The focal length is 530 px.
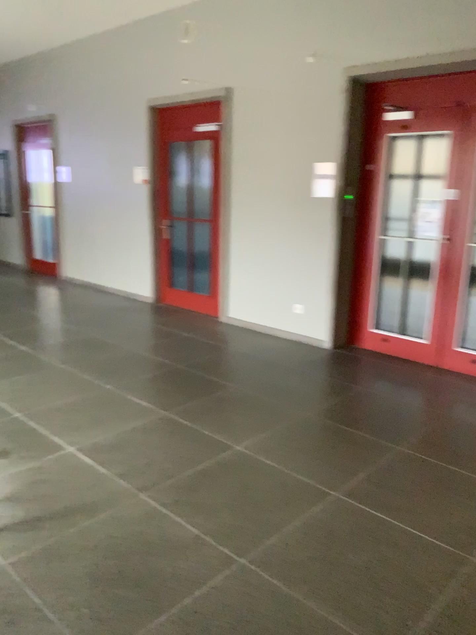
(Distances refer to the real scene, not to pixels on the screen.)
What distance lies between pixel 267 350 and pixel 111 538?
286 cm

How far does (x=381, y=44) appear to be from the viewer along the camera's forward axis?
429cm

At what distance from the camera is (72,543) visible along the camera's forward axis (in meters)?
2.25

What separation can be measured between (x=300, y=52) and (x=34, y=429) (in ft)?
12.7

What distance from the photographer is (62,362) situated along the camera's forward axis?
4.48 metres

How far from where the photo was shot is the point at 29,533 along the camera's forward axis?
7.58 feet

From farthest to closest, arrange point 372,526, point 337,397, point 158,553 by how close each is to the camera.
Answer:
point 337,397 → point 372,526 → point 158,553

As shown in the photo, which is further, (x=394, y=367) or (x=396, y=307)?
(x=396, y=307)

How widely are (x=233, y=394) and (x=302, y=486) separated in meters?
1.27

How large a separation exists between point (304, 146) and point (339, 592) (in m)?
3.93

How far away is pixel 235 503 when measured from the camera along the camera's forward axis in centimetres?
256

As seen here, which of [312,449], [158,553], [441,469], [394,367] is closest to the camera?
[158,553]

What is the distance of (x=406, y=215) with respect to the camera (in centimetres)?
462

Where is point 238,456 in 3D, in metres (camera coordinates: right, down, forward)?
(0.01, 0.83, 3.01)

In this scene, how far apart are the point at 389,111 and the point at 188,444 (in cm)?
328

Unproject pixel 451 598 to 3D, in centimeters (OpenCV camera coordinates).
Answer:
(81, 108, 199)

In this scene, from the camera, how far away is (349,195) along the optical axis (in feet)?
15.6

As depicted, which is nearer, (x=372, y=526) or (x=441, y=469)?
(x=372, y=526)

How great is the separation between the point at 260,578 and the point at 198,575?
0.80 ft

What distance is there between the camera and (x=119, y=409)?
142 inches

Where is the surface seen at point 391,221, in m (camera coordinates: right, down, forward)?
(1.38, -0.80, 4.74)

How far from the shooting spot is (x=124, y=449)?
3.06 m
